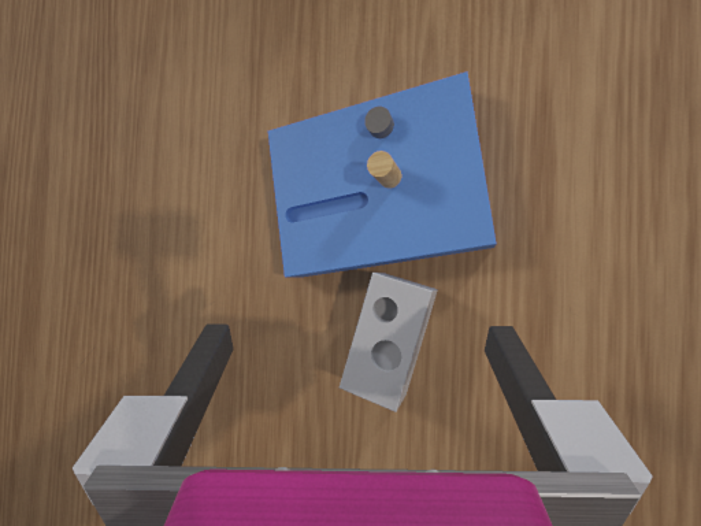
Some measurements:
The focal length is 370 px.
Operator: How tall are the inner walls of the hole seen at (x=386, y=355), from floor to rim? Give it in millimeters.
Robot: 4 millimetres
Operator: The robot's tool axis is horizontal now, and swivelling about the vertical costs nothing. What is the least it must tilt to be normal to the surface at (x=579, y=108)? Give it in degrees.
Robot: 90°
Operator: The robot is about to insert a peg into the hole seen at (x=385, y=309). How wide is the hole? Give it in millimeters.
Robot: 14 millimetres
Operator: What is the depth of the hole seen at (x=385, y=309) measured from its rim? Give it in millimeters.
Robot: 10 millimetres
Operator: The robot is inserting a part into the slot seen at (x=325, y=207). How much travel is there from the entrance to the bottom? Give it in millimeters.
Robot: 6 millimetres
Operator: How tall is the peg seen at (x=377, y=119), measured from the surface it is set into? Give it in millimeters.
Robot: 9 millimetres
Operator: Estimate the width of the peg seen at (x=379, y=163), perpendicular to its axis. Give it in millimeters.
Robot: 13 millimetres
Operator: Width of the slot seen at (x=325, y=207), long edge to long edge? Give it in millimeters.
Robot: 10 millimetres
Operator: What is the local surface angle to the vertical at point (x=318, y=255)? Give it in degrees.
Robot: 90°
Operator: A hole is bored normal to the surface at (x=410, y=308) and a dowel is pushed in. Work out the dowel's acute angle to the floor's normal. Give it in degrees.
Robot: 0°
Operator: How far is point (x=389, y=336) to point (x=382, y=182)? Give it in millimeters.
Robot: 82 millimetres
